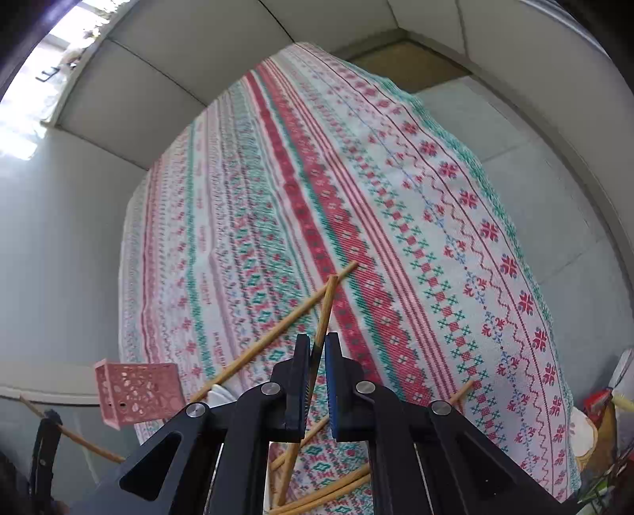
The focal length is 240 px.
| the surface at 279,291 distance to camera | 21.0 cm. |
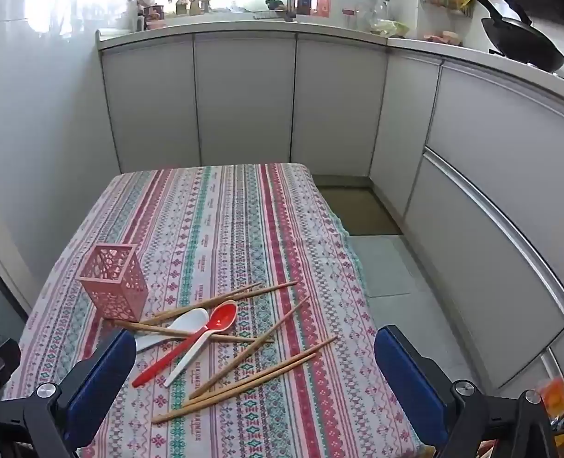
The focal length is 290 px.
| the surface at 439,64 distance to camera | 71.8 cm. |
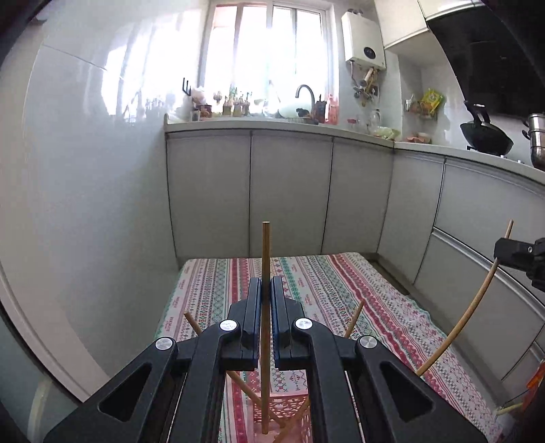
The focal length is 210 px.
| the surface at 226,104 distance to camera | 130.8 cm. |
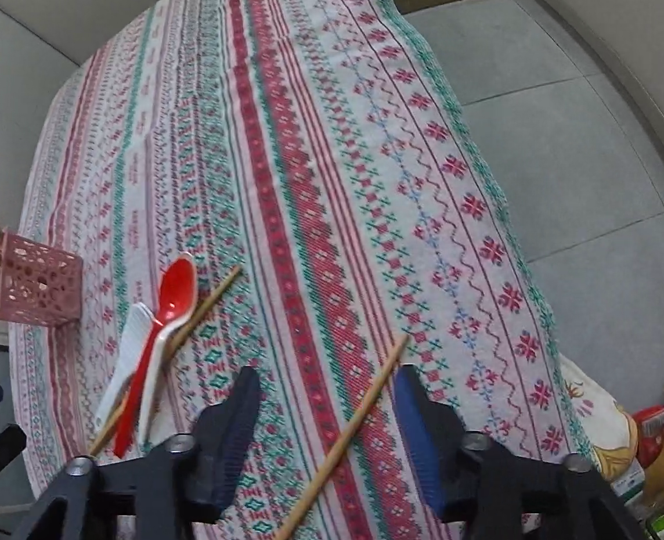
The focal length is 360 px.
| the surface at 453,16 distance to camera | 61.9 cm. |
